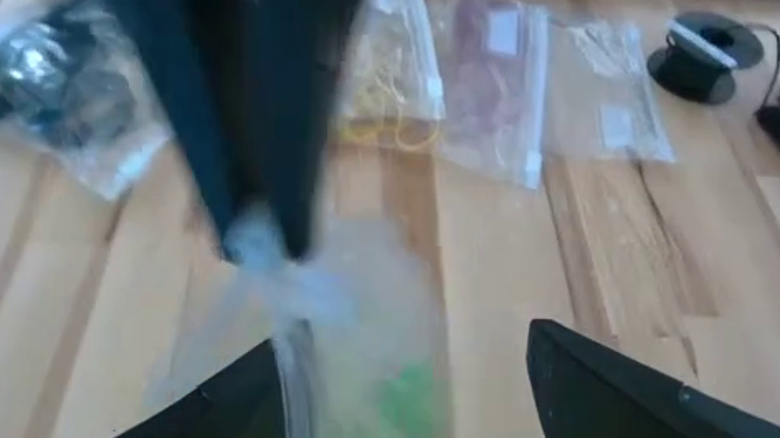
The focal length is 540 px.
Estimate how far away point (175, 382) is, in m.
0.251
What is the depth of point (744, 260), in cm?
32.0
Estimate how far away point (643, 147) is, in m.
0.365
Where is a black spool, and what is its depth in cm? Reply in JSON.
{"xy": [686, 71], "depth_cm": 39.5}
